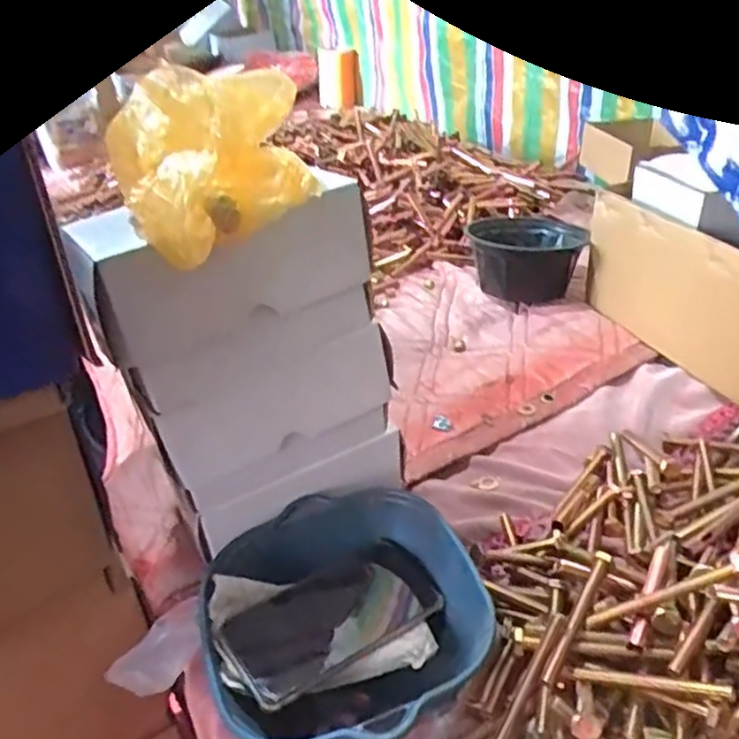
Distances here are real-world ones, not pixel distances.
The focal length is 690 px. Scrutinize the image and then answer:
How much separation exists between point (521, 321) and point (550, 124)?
631mm

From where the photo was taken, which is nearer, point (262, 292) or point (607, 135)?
point (262, 292)

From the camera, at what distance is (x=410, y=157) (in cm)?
115.3

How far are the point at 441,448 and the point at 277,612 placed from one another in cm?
22.0

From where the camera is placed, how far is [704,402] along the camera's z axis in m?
0.73

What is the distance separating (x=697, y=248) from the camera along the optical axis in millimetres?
698

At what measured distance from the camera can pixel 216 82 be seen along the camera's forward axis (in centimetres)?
40.1

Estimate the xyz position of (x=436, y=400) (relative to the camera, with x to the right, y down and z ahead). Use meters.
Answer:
(0.073, 0.034, 0.753)

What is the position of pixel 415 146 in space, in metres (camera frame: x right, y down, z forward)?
(0.077, -0.372, 1.149)

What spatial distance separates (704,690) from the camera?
0.40 metres

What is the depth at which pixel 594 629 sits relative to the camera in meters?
0.46

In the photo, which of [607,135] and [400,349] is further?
[607,135]

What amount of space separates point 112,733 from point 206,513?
0.19m

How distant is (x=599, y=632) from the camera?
456 mm

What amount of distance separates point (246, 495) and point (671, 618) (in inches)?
11.90

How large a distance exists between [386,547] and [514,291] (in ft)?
1.49

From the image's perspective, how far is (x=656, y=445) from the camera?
67.8 cm

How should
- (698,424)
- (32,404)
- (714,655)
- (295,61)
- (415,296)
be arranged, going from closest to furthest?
(32,404)
(714,655)
(698,424)
(415,296)
(295,61)

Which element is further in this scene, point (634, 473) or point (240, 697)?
point (634, 473)

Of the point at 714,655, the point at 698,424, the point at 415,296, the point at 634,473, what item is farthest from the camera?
the point at 415,296

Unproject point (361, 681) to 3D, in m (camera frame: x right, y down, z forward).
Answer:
(-0.006, 0.217, 0.478)

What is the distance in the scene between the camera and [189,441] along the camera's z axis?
18.40 inches
